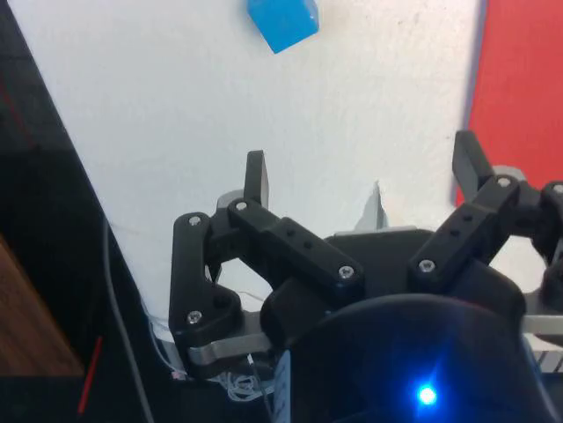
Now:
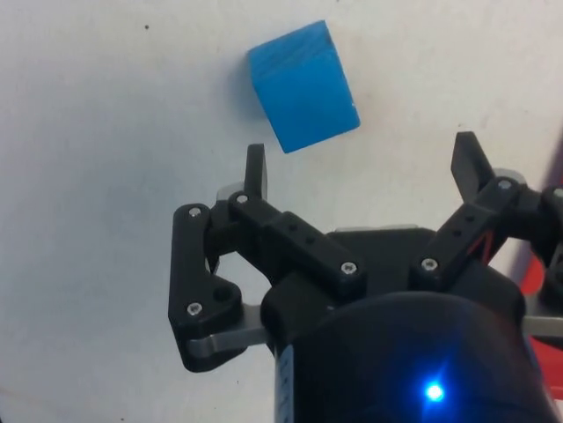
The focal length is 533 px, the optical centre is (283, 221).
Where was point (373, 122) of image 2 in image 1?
[339, 26]
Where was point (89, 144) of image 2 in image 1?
[159, 60]
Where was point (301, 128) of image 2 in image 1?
[281, 35]
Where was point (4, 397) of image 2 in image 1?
[126, 243]
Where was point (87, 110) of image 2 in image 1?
[155, 38]
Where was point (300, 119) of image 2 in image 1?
[280, 29]
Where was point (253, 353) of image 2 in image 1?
[286, 204]
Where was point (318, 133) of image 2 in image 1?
[292, 38]
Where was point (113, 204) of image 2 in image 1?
[178, 100]
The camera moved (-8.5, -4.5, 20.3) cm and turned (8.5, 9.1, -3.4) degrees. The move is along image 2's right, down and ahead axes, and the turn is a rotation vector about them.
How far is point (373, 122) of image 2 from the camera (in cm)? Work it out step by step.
Match in image 1: (339, 26)
Lens distortion: small
With the camera's turn undone = (339, 26) rotated by (-8.5, -9.1, 3.4) degrees = (262, 114)
Shift in x = 262 - 373 = -111 px
Pixels from centre = 262 - 283 = -21 px
Depth = (focal length * move right - pixels from centre * move ahead) / shift = (533 * (-8.5) - (-21) * 20.3) / (-111) = (-4530.5 - (-426.3)) / (-111) = -4104.2 / (-111) = 37.0 cm
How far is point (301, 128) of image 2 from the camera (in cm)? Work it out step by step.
Match in image 1: (281, 35)
Lens distortion: small
With the camera's turn undone = (281, 35) rotated by (-8.5, -9.1, 3.4) degrees = (206, 116)
Shift in x = 206 - 301 = -95 px
Pixels from centre = 206 - 283 = -77 px
Depth = (focal length * move right - pixels from centre * move ahead) / shift = (533 * (-8.5) - (-77) * 20.3) / (-95) = (-4530.5 - (-1563.1)) / (-95) = -2967.4 / (-95) = 31.2 cm
